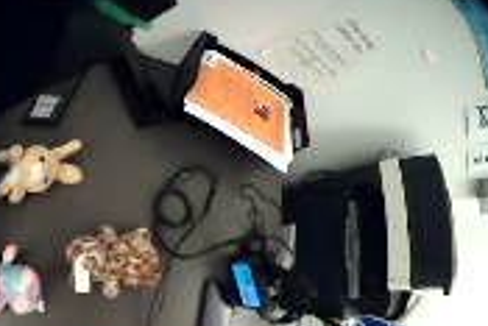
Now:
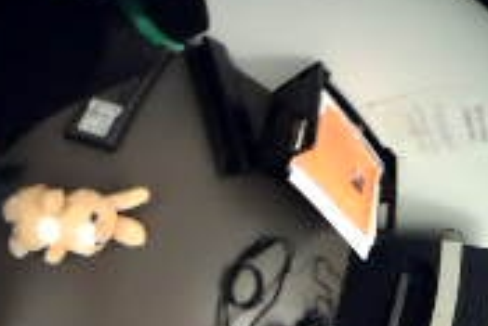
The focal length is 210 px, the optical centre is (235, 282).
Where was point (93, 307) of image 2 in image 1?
[47, 237]
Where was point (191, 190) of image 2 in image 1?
[117, 141]
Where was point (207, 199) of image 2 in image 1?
[131, 145]
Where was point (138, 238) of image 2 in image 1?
[75, 176]
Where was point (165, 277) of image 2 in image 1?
[103, 205]
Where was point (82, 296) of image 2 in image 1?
[38, 229]
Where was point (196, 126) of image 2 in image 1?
[117, 98]
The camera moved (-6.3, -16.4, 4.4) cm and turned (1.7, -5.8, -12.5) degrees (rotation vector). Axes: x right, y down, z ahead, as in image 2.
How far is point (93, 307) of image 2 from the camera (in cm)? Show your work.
Match in image 1: (47, 237)
Lens distortion: too large to triangulate
Depth ≈ 25.5 cm
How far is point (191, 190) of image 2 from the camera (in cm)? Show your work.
Match in image 1: (117, 141)
Lens distortion: too large to triangulate
Depth ≈ 31.0 cm
